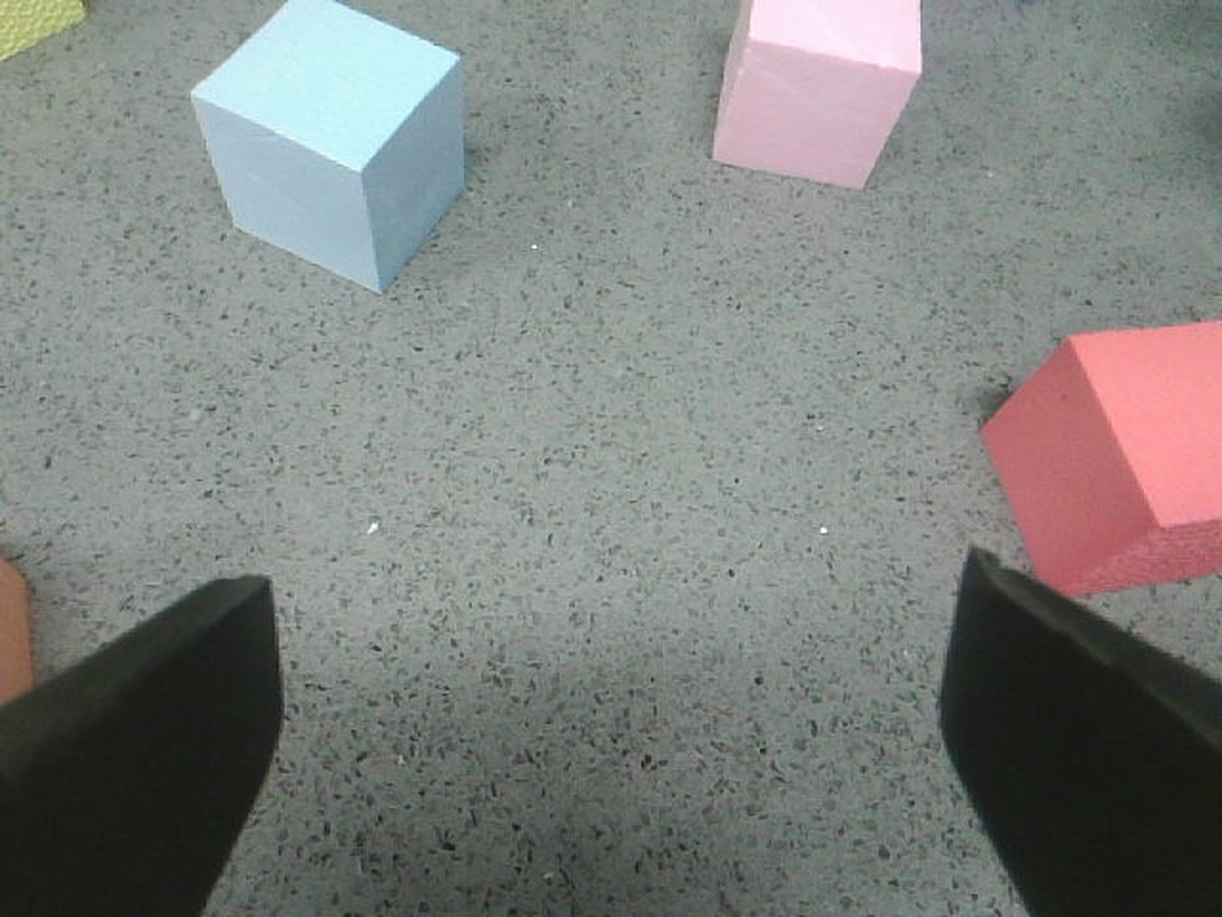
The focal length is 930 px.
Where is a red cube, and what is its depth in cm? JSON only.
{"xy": [1127, 461], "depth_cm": 26.0}
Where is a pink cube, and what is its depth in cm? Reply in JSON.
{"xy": [820, 86], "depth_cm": 33.9}
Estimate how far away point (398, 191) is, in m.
0.306
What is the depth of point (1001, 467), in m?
0.317
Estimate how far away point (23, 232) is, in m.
0.324
